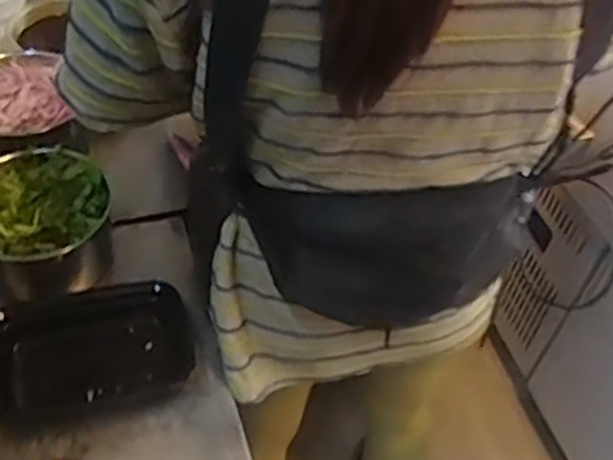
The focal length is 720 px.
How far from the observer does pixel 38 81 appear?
0.93m

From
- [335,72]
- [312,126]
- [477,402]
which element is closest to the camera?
[335,72]

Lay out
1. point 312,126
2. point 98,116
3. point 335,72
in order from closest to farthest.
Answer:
1. point 335,72
2. point 312,126
3. point 98,116

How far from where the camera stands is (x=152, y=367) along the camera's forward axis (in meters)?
0.77

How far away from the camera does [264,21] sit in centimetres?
48.8

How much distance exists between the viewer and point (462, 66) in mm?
505

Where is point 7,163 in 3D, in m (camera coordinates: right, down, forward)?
(-0.352, -0.079, 0.843)

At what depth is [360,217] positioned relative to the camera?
24.20 inches

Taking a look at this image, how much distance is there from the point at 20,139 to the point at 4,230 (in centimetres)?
14.5

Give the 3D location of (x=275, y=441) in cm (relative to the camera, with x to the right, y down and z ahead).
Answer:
(-4.2, 29.1, 100.0)

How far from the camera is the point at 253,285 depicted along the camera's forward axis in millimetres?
726

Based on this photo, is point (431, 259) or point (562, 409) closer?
point (431, 259)

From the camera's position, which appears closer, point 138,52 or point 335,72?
point 335,72

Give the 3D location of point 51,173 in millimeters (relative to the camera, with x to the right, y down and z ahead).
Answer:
(-291, -64, 819)

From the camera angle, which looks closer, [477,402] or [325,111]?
[325,111]

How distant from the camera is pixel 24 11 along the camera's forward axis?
1072mm

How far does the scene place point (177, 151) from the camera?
1.00 meters

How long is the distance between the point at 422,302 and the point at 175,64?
0.31 metres

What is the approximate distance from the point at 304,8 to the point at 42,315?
0.47 meters

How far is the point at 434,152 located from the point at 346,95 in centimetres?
10.2

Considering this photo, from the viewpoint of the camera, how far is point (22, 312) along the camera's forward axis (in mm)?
750

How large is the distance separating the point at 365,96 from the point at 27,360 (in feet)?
1.53

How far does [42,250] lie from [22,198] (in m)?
0.07
